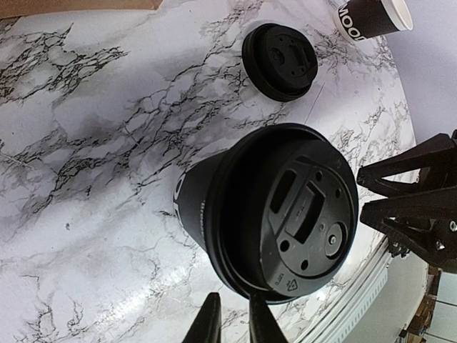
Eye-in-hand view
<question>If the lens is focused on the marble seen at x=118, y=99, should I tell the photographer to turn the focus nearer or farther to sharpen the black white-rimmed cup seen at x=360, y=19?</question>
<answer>farther</answer>
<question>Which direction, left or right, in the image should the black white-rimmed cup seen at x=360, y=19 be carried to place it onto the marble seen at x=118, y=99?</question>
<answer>left</answer>
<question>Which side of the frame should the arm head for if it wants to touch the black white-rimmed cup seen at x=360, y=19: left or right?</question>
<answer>right</answer>
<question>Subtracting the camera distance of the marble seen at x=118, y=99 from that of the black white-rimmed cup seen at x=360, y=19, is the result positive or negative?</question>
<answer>positive</answer>
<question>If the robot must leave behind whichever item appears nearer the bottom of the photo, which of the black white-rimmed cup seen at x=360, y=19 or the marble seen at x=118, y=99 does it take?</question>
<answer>the black white-rimmed cup</answer>
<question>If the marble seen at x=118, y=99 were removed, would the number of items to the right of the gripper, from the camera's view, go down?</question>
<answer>no</answer>
